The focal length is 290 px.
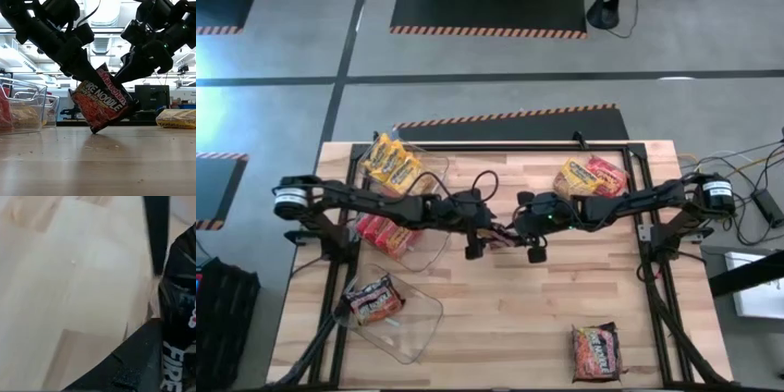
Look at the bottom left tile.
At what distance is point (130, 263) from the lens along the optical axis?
0.821 feet

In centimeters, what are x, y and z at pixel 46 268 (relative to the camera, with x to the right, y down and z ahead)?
(-4.0, -2.1, 24.7)

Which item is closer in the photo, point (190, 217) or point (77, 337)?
point (77, 337)

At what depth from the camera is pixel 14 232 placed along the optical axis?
0.26 m

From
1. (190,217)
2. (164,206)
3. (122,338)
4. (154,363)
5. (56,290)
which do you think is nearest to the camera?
(154,363)

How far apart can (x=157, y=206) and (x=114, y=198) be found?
0.20 m

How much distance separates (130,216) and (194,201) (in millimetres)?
75

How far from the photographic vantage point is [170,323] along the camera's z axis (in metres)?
0.10

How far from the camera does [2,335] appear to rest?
21.9 centimetres

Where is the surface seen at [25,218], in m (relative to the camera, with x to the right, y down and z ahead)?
(-0.062, -0.067, 0.273)

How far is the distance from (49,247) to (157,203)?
0.539 feet

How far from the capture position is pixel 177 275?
0.314 feet

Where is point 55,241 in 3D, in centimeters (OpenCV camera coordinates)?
(-3.5, -4.5, 26.0)

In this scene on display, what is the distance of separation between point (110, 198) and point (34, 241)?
3.41 inches

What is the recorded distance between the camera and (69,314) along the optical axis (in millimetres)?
226

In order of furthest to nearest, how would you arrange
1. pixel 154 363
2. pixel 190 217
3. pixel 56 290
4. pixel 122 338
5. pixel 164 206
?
pixel 190 217
pixel 56 290
pixel 122 338
pixel 164 206
pixel 154 363

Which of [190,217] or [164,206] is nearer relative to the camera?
[164,206]

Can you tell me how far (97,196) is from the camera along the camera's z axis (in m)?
0.29

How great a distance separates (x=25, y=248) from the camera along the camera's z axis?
25.6 centimetres

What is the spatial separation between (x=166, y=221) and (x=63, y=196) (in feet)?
0.66

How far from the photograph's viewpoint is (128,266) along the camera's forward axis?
0.25 meters

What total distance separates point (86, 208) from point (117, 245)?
0.05 meters

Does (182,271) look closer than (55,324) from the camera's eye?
Yes
